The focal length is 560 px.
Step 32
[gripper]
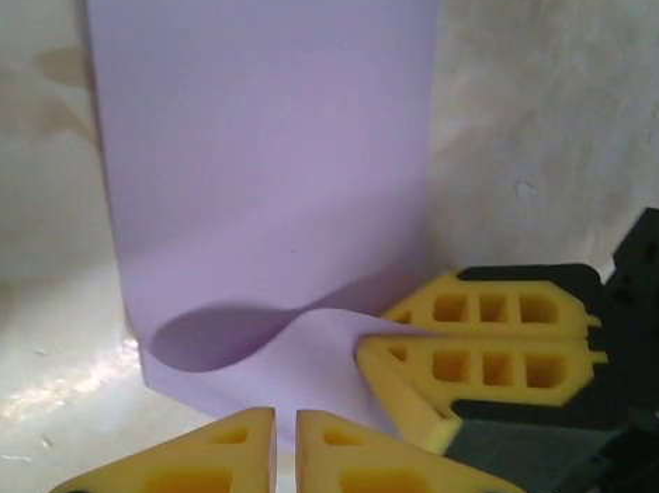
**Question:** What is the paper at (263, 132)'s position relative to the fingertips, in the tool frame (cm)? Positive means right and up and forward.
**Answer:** (-0.6, 3.4, 6.8)

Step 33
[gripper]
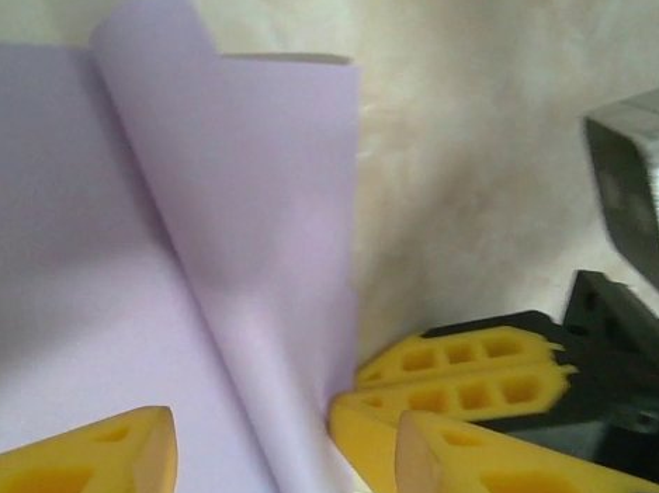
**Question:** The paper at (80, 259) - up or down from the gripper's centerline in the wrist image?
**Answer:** up

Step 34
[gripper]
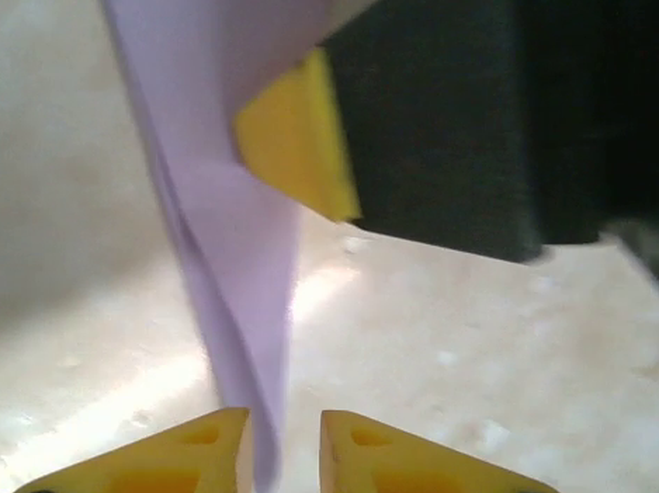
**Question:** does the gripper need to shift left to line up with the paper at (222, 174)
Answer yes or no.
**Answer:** yes

